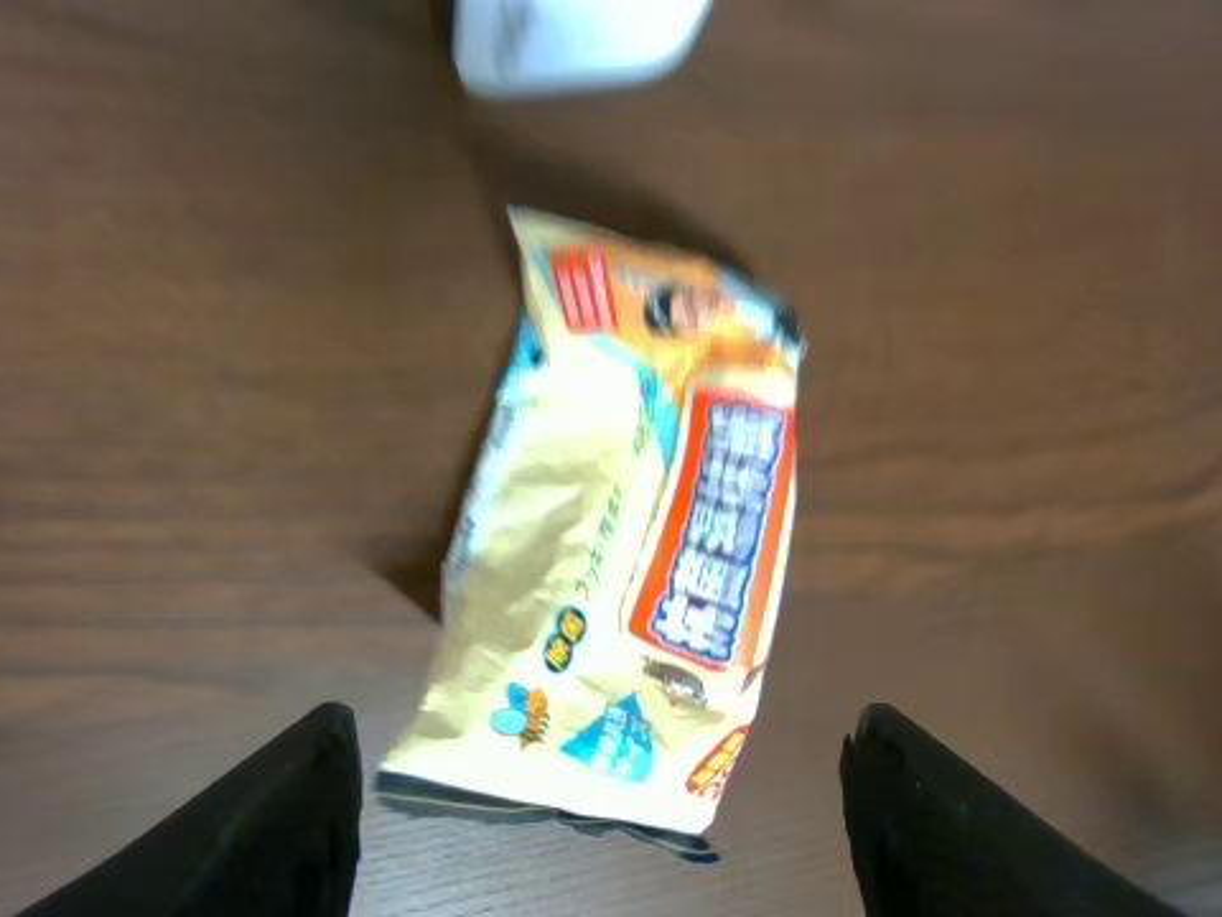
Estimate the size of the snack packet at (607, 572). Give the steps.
Actual span: about 18.2 cm
Opposite edges: (552, 810), (683, 252)
Span in the image = sqrt((683 - 552)^2 + (810 - 252)^2) = 573 px
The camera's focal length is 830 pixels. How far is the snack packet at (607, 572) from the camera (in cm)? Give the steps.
Depth = focal length * actual span / span in the image = 830 * 18.2 / 573 = 26.4 cm
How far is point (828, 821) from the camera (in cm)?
32.5
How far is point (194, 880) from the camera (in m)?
0.06
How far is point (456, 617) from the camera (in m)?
0.26
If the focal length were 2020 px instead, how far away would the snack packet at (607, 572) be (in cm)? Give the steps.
Depth = focal length * actual span / span in the image = 2020 * 18.2 / 573 = 64.2 cm
